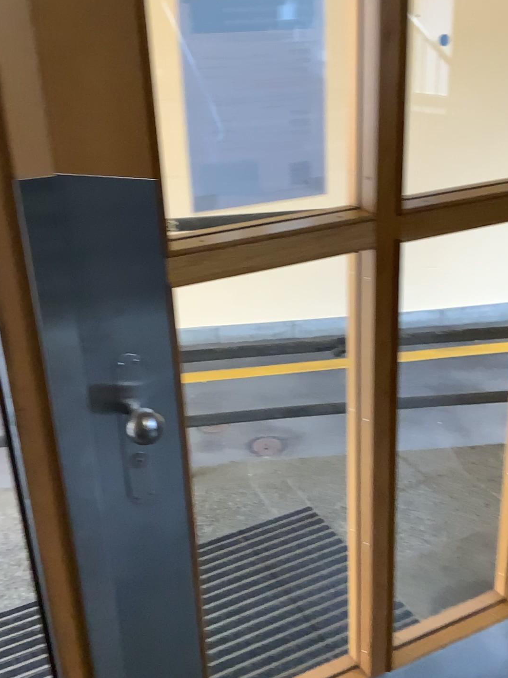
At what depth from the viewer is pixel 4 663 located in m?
1.94

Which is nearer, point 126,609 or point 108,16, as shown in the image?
point 108,16

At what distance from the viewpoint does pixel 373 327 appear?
47.2 inches

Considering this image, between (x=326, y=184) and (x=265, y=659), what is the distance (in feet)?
4.33

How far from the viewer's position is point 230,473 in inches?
109

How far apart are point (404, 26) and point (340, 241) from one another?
31 centimetres

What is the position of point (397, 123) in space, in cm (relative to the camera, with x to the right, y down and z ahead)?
(21, -31, 109)

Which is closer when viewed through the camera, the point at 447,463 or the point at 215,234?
the point at 215,234

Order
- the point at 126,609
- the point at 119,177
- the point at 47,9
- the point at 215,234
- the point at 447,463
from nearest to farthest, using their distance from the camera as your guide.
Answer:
1. the point at 47,9
2. the point at 119,177
3. the point at 215,234
4. the point at 126,609
5. the point at 447,463

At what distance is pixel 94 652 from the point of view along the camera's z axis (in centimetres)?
117

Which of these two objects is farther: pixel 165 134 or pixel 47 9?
pixel 165 134

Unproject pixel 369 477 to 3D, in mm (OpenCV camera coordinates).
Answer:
(197, 237, 1306)

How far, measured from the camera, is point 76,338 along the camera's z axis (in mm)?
985

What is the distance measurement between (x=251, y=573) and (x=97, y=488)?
1.25 meters

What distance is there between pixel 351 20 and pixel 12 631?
1.73 m

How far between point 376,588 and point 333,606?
73cm

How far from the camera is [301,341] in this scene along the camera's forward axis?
257 cm

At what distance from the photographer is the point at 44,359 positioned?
98 cm

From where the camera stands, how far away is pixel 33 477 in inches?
40.6

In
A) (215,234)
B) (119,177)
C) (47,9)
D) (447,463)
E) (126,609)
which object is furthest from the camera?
(447,463)

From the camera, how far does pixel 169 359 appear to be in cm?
104

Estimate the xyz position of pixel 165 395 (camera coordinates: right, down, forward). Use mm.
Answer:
(-121, 77, 1047)

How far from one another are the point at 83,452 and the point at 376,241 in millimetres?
520
